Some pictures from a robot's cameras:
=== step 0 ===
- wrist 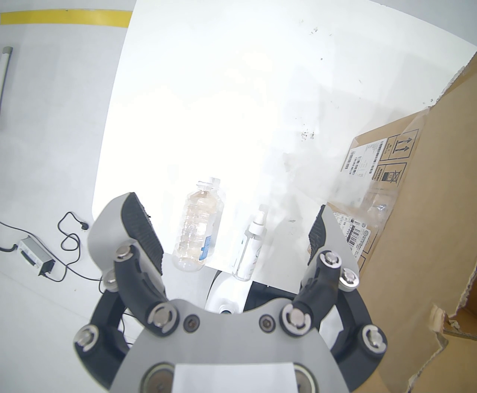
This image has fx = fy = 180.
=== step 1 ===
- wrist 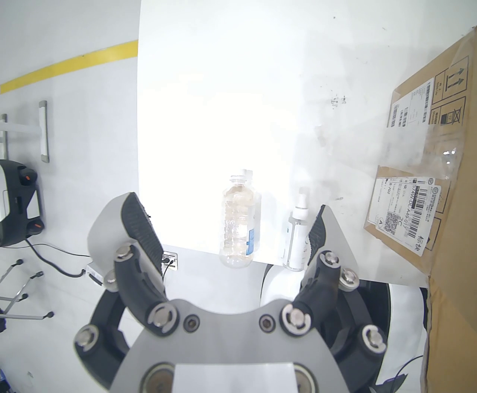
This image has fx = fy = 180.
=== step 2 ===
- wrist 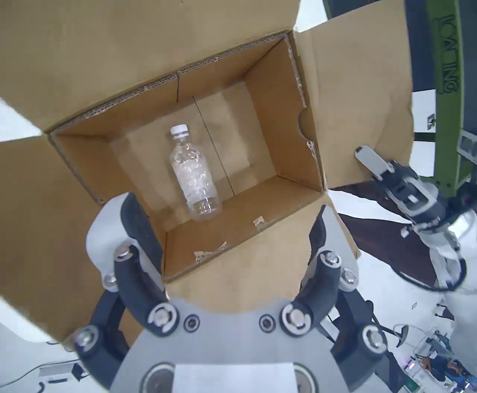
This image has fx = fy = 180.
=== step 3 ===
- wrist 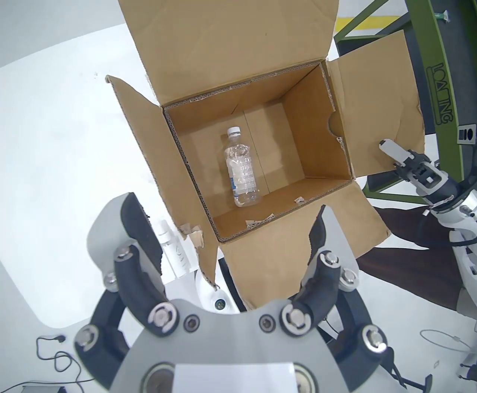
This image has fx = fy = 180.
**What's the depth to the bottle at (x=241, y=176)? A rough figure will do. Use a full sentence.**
From where the picture was taken, the bottle at (x=241, y=176) is about 16 inches away.

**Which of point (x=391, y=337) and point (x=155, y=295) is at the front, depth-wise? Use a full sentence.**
Measured from the camera, the closer of point (x=391, y=337) and point (x=155, y=295) is point (x=155, y=295).

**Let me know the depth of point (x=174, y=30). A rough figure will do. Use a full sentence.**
The distance from the camera to point (x=174, y=30) is 8 inches.

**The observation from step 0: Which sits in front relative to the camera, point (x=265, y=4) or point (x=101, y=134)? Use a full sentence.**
Comparing point (x=265, y=4) and point (x=101, y=134), the smaller distance from the camera belongs to point (x=265, y=4).

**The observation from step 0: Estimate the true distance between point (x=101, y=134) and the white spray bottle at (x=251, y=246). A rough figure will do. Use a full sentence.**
Point (x=101, y=134) and the white spray bottle at (x=251, y=246) sit about 45 inches from each other.

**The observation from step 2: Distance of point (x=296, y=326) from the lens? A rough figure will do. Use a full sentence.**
The camera sees point (x=296, y=326) at a depth of 2 inches.

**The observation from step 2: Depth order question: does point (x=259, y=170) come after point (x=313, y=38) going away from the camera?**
yep

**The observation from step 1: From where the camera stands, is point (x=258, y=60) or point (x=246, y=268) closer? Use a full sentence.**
From the camera's viewpoint, the closer of point (x=258, y=60) and point (x=246, y=268) is point (x=258, y=60).

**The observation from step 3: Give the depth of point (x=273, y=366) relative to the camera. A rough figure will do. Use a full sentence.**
Point (x=273, y=366) is at a depth of 2 inches.

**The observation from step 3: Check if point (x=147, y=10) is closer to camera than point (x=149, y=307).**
nope

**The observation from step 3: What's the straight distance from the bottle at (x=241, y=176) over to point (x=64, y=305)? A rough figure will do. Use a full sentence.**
The vector from the bottle at (x=241, y=176) to point (x=64, y=305) has a length of 21 inches.

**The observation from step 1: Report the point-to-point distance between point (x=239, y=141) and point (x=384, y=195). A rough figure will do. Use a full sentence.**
The direct distance between point (x=239, y=141) and point (x=384, y=195) works out to 10 inches.

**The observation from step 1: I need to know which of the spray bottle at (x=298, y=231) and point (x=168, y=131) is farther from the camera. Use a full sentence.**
Between the spray bottle at (x=298, y=231) and point (x=168, y=131), the one lying at greater depth is point (x=168, y=131).

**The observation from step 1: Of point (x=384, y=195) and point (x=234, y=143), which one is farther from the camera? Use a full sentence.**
Checking point (x=234, y=143) against point (x=384, y=195), the farther from the camera turns out to be point (x=234, y=143).

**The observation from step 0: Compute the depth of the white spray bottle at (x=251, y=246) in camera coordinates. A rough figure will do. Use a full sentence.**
The depth of the white spray bottle at (x=251, y=246) is 13 inches.

